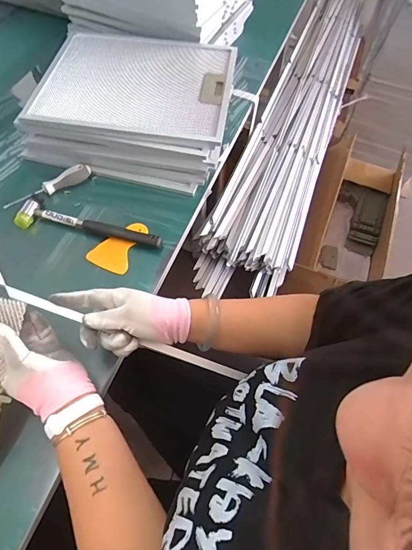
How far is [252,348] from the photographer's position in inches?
18.99

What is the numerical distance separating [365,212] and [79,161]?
0.872 meters

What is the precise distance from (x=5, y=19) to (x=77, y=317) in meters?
1.010

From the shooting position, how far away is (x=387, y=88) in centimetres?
136.1

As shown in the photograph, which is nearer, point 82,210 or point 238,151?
point 82,210

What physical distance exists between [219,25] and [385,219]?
2.304 ft

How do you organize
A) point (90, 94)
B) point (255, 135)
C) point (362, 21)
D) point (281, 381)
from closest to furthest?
point (281, 381), point (90, 94), point (255, 135), point (362, 21)

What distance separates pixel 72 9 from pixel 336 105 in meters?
0.736

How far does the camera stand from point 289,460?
304 mm

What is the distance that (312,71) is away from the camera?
101.4 cm

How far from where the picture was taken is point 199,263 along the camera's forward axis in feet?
2.618

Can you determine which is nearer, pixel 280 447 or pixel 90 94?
pixel 280 447

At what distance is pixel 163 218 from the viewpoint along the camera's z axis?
77.6 centimetres

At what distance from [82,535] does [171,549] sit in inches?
4.65

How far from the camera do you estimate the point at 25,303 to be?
1.471 ft

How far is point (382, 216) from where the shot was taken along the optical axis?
3.674 ft

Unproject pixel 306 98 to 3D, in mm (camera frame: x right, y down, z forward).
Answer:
(262, -462, 971)

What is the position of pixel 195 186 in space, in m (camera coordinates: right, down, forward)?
(-0.020, -0.160, 0.672)

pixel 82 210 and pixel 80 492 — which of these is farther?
pixel 82 210

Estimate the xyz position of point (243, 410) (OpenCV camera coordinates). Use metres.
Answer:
(0.037, 0.134, 0.366)

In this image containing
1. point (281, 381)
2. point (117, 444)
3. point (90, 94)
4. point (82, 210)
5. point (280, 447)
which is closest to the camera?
point (280, 447)

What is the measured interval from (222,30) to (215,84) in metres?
0.278

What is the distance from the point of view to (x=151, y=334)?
17.80 inches
